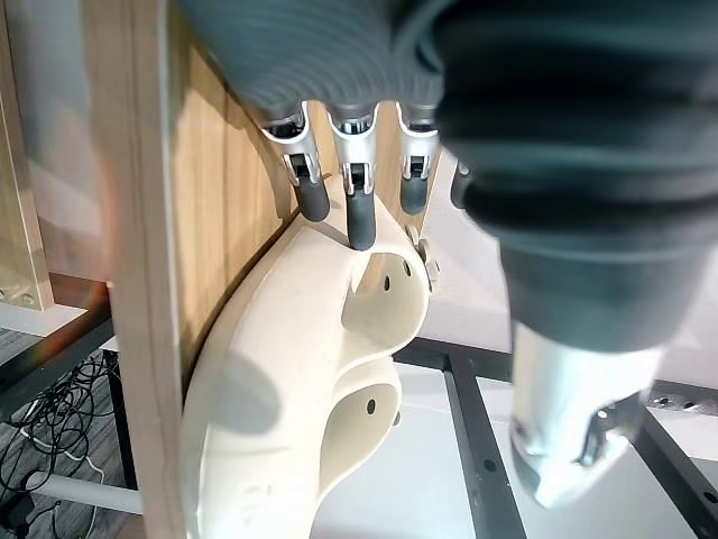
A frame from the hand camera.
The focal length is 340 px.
Operator: Please tell me the depth of the point at 165,285 as seen from the camera. I need it in mm. Roughly is fine.
Robot: 61 mm
Operator: I need to know: is the point at 183,400 over 110 mm from the camera? True or false?
Robot: false
Operator: how far away is the point at 203,225 from the camera in this shot
I need it in mm. Roughly is fine.
Robot: 63 mm
Operator: Please report the distance between the lens and the point at 178,457. I need it in mm. Roughly is fine.
Robot: 74 mm
Operator: How big is the depth gap between the point at 332,241 and the point at 201,174? I need it in mm. Roughly is fine.
Robot: 50 mm
Operator: What's the camera's distance to the point at 311,512? I need it in mm. Roughly is fine.
Robot: 92 mm
